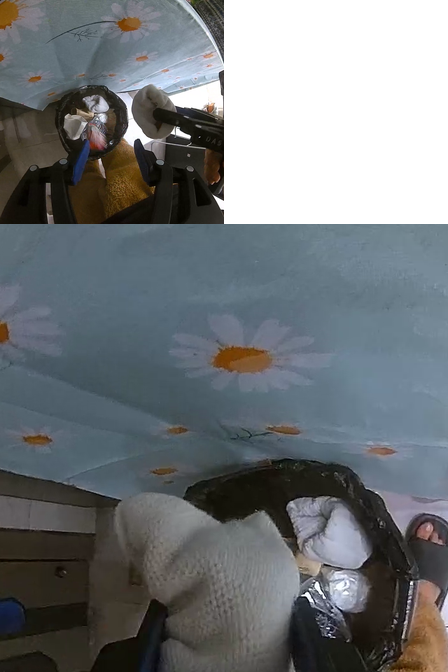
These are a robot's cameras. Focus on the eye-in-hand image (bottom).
The camera sees the surface at [427, 459] at a depth of 25.6 centimetres.
Of the surface at [164, 410] and the surface at [201, 445], the one in front from the camera's view is the surface at [164, 410].
The white knitted sock near [223, 602] is at a depth of 9.7 centimetres.
The depth of the surface at [223, 224] is 7.8 centimetres.
The segment joining the surface at [201, 445] and the white knitted sock near [223, 602] has a length of 19.4 centimetres.
In this image, the depth of the surface at [140, 349] is roughly 14.0 centimetres.
The range from the camera to the surface at [359, 668] is 7.4 centimetres.
